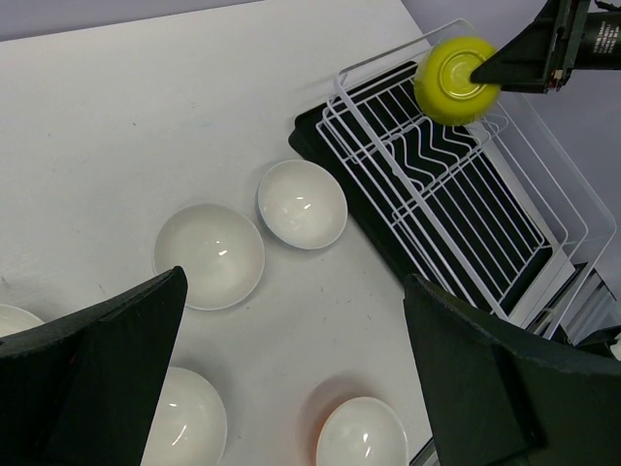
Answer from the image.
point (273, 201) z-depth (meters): 0.48
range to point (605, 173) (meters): 0.67
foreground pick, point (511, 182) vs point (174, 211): point (174, 211)
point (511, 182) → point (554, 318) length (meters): 0.27
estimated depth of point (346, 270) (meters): 0.53
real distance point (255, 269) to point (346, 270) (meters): 0.16
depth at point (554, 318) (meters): 0.67
